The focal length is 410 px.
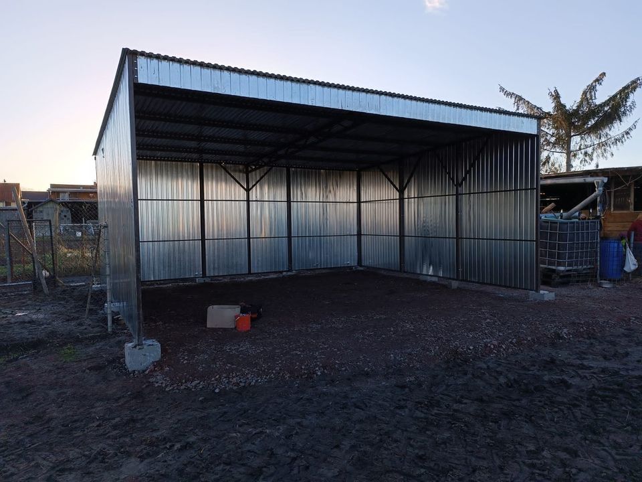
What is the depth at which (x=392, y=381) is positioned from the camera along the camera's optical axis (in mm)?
5656

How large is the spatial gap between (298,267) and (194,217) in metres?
4.70

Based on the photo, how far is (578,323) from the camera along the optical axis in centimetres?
838

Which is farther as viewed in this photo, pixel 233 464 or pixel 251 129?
pixel 251 129

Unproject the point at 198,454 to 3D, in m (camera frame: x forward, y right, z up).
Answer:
(3.87, -1.16, -2.02)

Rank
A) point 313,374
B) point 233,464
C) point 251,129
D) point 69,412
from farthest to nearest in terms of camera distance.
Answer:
point 251,129 → point 313,374 → point 69,412 → point 233,464

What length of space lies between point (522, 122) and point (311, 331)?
7.76 metres

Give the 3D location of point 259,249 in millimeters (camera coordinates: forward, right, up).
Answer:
(16172, -2453, -332)

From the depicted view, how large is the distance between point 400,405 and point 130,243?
4.82 metres

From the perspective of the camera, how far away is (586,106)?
23984mm

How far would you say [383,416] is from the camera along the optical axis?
15.1 feet

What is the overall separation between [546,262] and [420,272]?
405cm

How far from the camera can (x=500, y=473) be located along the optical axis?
3.51m

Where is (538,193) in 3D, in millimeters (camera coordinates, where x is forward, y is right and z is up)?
(10742, 5734, 1260)

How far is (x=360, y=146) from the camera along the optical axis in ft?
44.4

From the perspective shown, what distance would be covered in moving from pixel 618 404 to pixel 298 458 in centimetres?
388

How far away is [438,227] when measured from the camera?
46.3ft

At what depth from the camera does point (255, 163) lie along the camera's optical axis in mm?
15727

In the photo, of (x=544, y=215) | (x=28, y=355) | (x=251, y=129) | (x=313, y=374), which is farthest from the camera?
(x=544, y=215)

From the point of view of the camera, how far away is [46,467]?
12.2 feet

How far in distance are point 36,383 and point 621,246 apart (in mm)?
15698

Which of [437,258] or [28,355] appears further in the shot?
[437,258]

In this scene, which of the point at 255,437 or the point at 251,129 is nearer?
the point at 255,437
